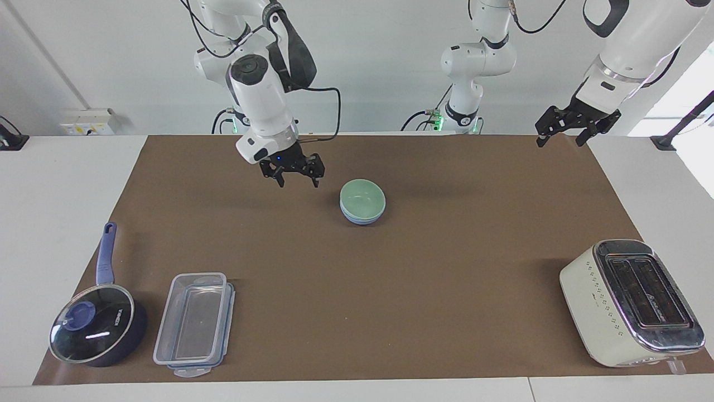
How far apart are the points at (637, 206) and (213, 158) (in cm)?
140.4
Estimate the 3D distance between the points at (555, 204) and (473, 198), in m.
0.259
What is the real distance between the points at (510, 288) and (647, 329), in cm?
28.8
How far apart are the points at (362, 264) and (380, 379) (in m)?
0.289
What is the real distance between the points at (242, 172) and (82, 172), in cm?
51.6
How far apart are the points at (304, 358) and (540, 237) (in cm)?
74.8
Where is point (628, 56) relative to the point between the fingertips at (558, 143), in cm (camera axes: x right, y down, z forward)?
-2.2, -10.0, -22.4
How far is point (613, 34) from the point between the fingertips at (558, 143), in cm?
25.4
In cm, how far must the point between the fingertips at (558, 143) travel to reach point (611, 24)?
26.9
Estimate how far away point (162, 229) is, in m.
1.003
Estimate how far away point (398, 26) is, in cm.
155.9
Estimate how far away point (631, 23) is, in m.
0.520
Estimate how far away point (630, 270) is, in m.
0.780
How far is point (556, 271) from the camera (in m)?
0.952
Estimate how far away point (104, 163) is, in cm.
114.4
